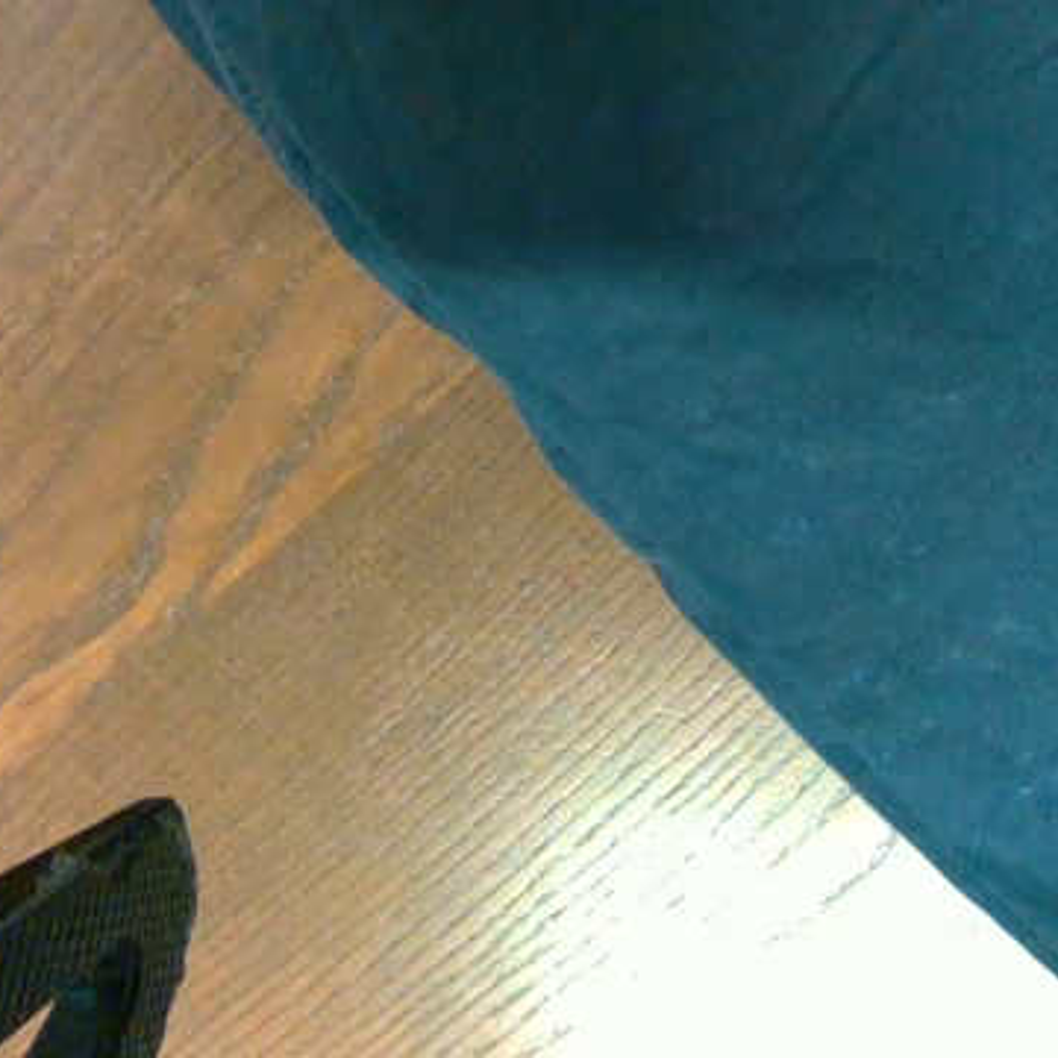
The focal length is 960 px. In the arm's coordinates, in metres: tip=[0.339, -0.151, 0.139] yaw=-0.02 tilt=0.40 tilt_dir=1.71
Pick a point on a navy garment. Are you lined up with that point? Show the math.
Navy garment: pixel (1030, 321)
Where the gripper would land: (694, 639)
Error right in the picture ~ 0.078 m
Error up in the picture ~ 0.078 m
Picture right, in the arm's axes = (cos(yaw), sin(yaw)) = (cos(-0.02), sin(-0.02)) = (1.000, -0.020)
Picture up, in the arm's axes = (-sin(yaw), cos(yaw)) = (0.020, 1.000)
Move = error right * picture right + error up * picture up = 0.078 * (1.000, -0.020) + 0.078 * (0.020, 1.000) = (0.080, 0.076) m
New position = tip + move = (0.339, -0.151) + (0.080, 0.076) = (0.419, -0.075) m
Distance to move = sqrt(0.080**2 + 0.076**2) = 0.110 m
Lined up (within 0.02 m)? 0.110 >= 0.02, so no
